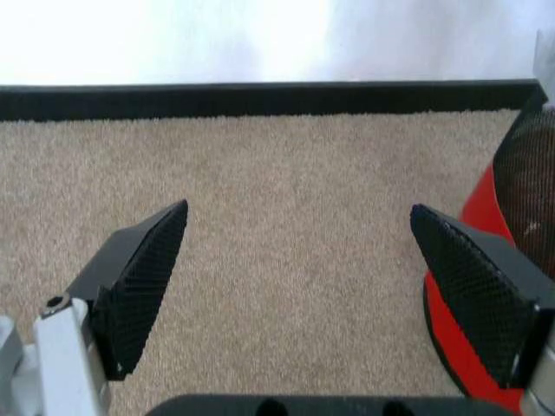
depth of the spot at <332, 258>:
38.4 cm.
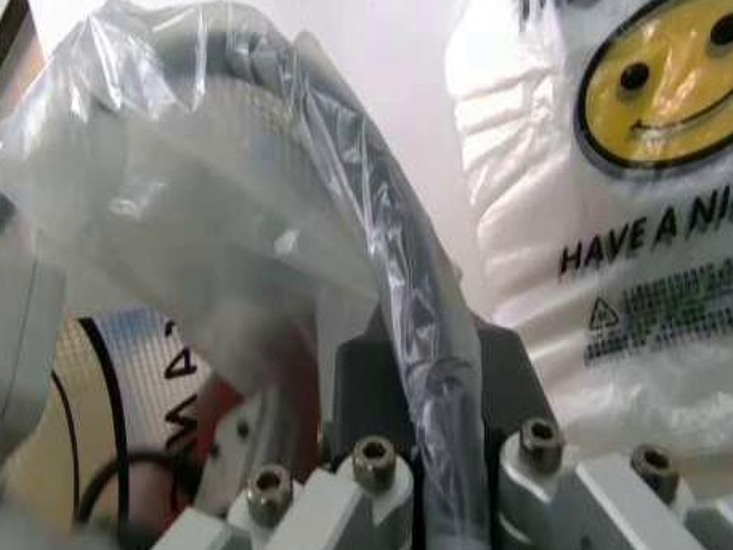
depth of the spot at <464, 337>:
10.6 cm.
